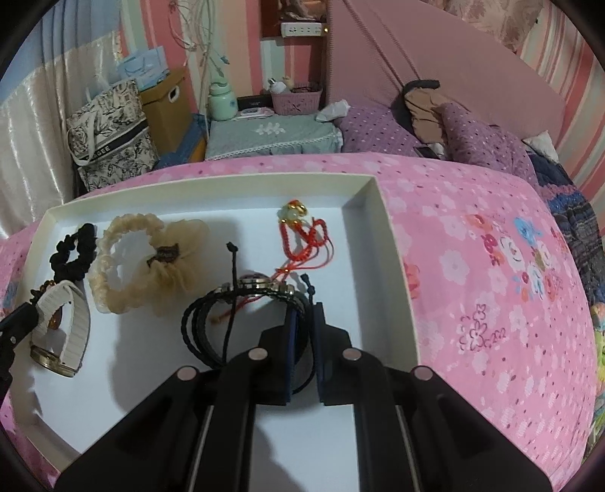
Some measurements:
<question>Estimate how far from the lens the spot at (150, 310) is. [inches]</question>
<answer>Roughly 5.0 inches</answer>
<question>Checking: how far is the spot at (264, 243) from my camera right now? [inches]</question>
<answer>Roughly 6.1 inches</answer>
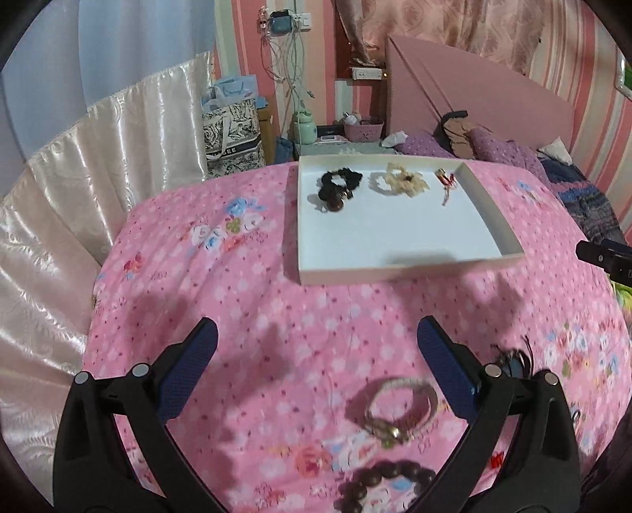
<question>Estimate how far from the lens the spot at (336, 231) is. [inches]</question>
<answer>Roughly 13.2 inches</answer>
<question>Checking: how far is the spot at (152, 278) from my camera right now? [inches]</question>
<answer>Roughly 11.2 inches</answer>
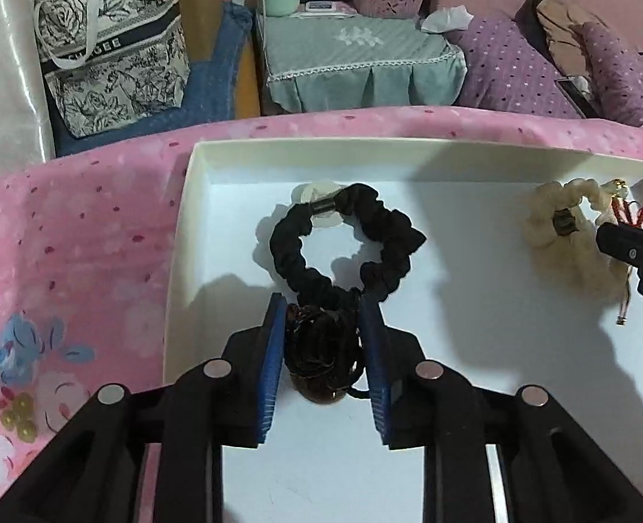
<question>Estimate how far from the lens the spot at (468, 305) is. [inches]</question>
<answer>Roughly 6.3 inches</answer>
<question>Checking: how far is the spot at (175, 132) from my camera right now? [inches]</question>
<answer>Roughly 7.5 inches</answer>
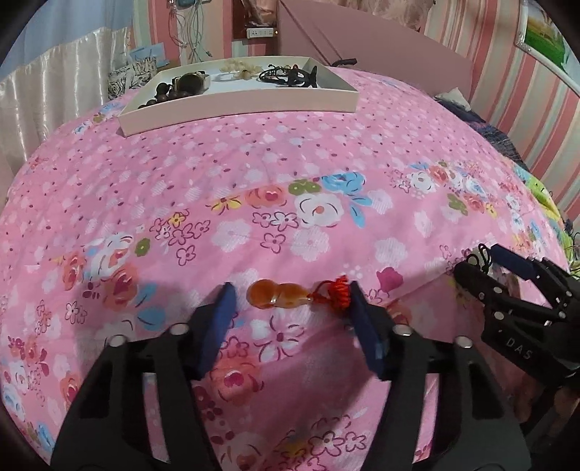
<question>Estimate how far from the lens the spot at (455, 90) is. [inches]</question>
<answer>Roughly 48.7 inches</answer>
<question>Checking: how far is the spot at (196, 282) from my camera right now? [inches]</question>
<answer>Roughly 4.9 inches</answer>
